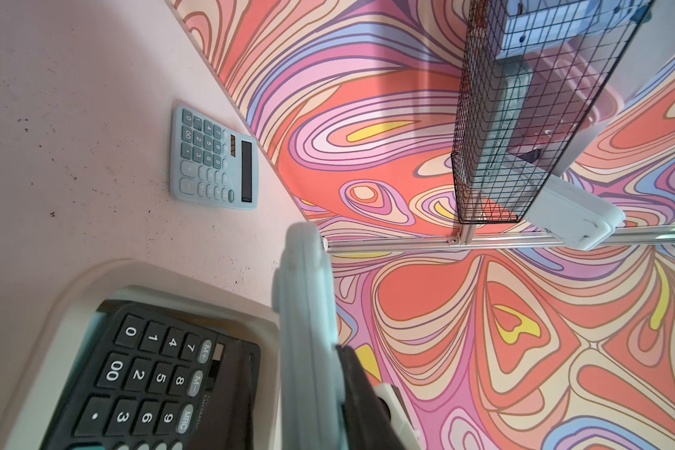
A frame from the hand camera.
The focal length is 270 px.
Which vertical line of a 3x3 composition grid lies farther from the black calculator at (142, 384): right or left?
A. left B. right
Answer: B
From the camera's view, which way, left or right, would the gripper need to slide to meet the light blue calculator at (214, 172)?
A. right B. left
Answer: B
Shifting the gripper to the camera's right: is that moving closer to the black calculator at (142, 384)?
A. yes B. no
Answer: B
